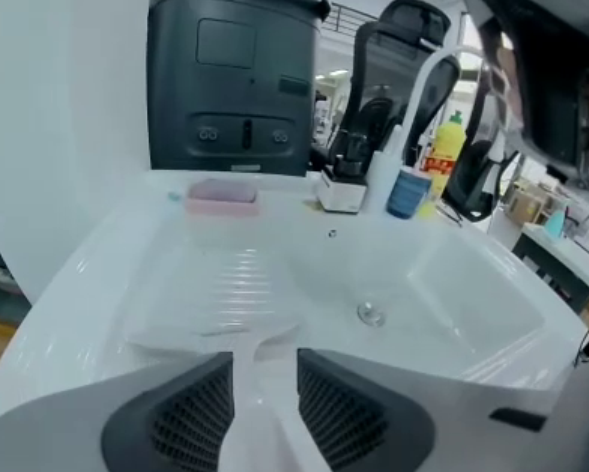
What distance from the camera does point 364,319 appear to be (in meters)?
0.396

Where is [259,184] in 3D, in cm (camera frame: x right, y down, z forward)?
(-6.4, -9.6, 40.8)

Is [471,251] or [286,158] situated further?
[286,158]

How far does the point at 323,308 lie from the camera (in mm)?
384

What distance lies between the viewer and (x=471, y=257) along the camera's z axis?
399 mm

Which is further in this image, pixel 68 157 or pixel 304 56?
pixel 304 56

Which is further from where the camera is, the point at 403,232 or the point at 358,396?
the point at 403,232

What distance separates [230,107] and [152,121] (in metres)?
0.212

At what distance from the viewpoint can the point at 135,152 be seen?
0.321 metres

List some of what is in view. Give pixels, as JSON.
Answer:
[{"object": "white squeegee handle", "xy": [269, 469]}, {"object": "white sink", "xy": [164, 289]}]

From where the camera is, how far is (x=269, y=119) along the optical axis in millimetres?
625

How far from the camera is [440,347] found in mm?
371

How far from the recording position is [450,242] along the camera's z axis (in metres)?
0.434

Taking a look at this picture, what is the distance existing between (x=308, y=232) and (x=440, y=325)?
33.6 cm

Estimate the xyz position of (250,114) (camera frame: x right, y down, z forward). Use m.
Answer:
(-0.118, -0.342, 0.587)

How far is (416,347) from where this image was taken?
366 mm

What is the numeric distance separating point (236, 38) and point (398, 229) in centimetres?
60.3

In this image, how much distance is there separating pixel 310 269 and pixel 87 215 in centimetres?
34.7
